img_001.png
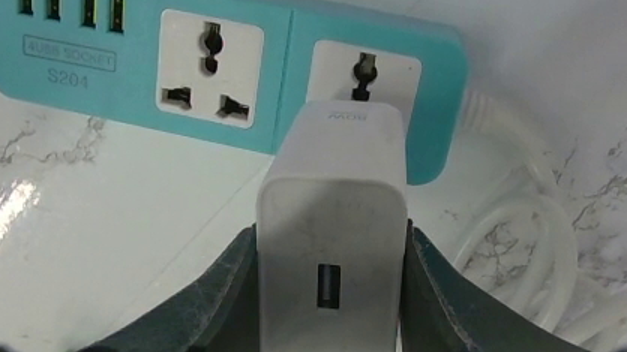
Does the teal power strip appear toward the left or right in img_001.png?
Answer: left
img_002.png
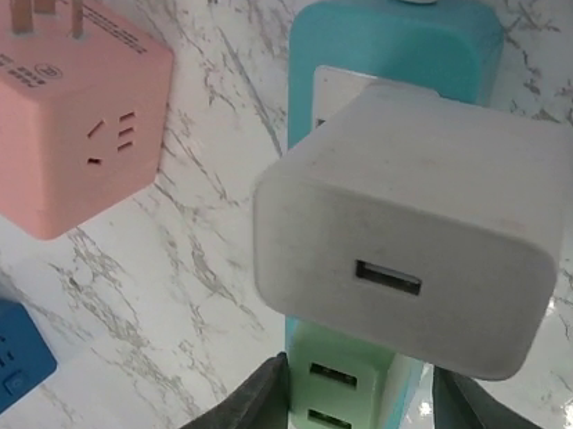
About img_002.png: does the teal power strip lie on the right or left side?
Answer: right
